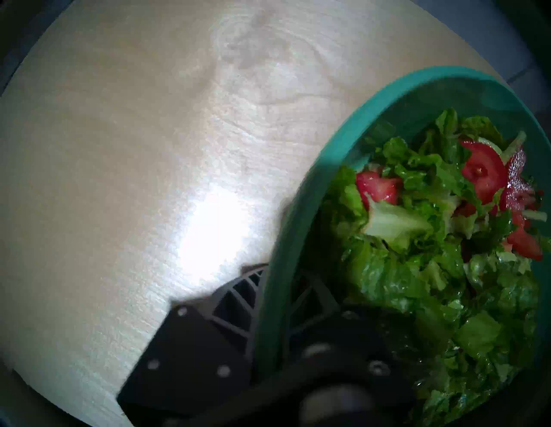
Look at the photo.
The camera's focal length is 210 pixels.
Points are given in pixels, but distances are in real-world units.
### how far away is the spot at (x=110, y=255) from the spot at (x=262, y=249)
Measured point to point, the spot at (x=262, y=249) and the spot at (x=110, y=255) are 10.1 cm apart.

### Relative to the camera, is the spot at (x=398, y=288) farther off than the spot at (x=143, y=25)?
Nope.

### Guess how far the spot at (x=94, y=131) is from the lens.
The spot at (x=94, y=131) has a depth from the camera of 13.2 cm.

### How far is the spot at (x=262, y=249) from me, looking through this camera?
In camera coordinates, the spot at (x=262, y=249) has a depth of 13.2 cm.

### Estimate the distance between the camera and the spot at (x=110, y=255).
The camera is separated from the spot at (x=110, y=255) by 12.6 cm.

### In this picture, how far from the camera is the spot at (x=154, y=217)?
The z-distance from the camera to the spot at (x=154, y=217) is 13.0 cm.

